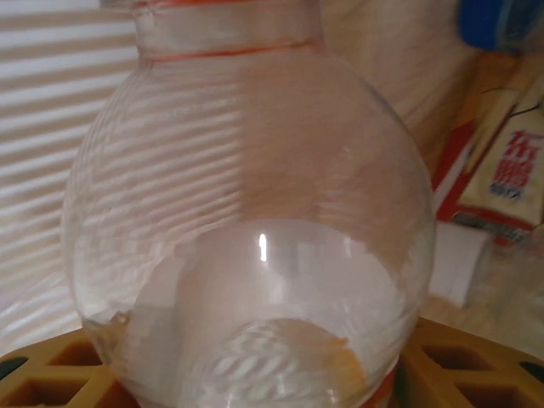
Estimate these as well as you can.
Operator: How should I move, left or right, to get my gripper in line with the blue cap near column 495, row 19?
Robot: Right.
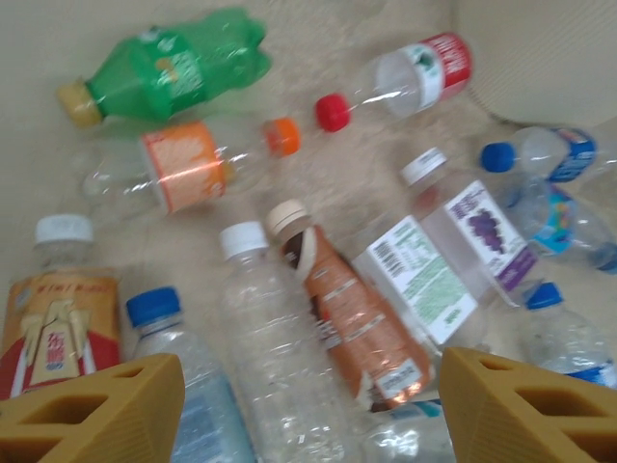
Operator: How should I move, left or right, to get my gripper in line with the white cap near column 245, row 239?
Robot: Left.
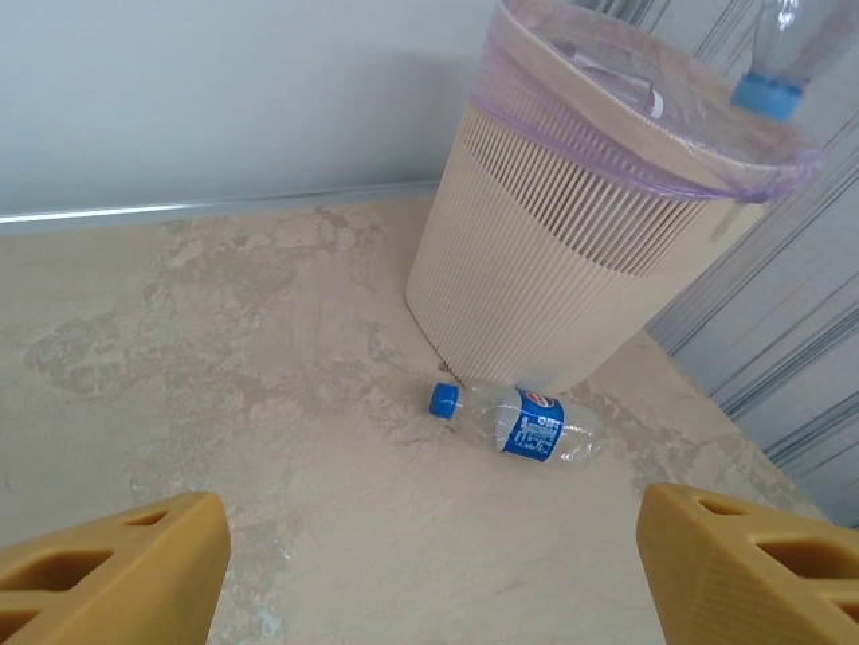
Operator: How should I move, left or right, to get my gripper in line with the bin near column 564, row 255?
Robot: Right.
